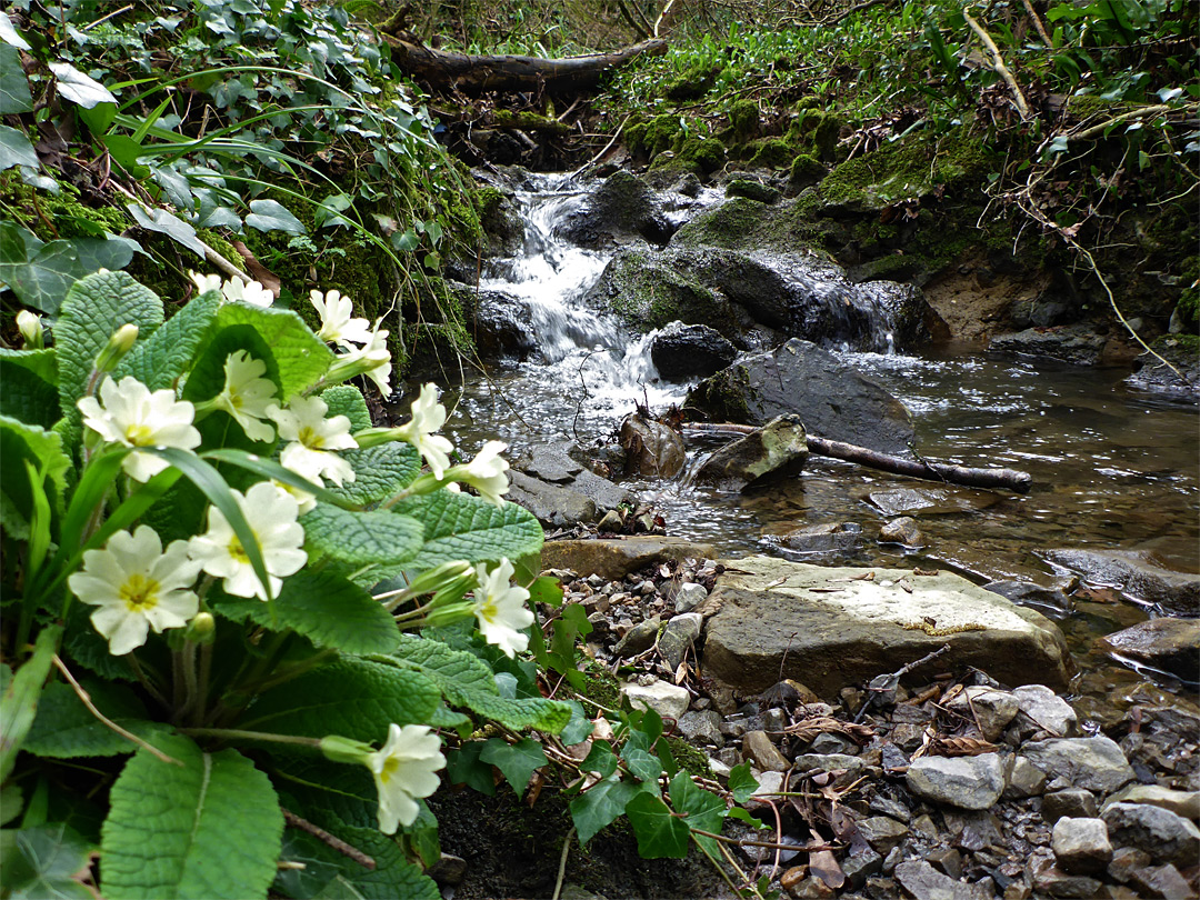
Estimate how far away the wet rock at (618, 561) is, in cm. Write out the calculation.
Opposite edges: (542, 563), (716, 553)
True size ≈ 14.5 cm
Apparent size = √((716 - 542)² + (563 - 553)²) = 174 px
Focal length ≈ 1130 px
Depth = focal length · true size / apparent size = 1130 · 14.5 / 174 = 94.2 cm
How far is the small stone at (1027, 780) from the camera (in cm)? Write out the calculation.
Opposite edges: (1025, 757), (1012, 799)
True size ≈ 2.1 cm
Apparent size = √((1025 - 1012)² + (799 - 757)²) = 44 px
Depth = focal length · true size / apparent size = 1130 · 2.1 / 44 = 53.9 cm
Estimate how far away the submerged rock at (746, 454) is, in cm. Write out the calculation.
Opposite edges: (695, 484), (802, 424)
True size ≈ 15.6 cm
Apparent size = √((802 - 695)² + (484 - 424)²) = 123 px
Depth = focal length · true size / apparent size = 1130 · 15.6 / 123 = 143.3 cm
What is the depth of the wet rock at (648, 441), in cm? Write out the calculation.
Opposite edges: (621, 444), (684, 444)
True size ≈ 8.4 cm
Apparent size = 684 - 621 = 63 px
Depth = focal length · true size / apparent size = 1130 · 8.4 / 63 = 150.7 cm
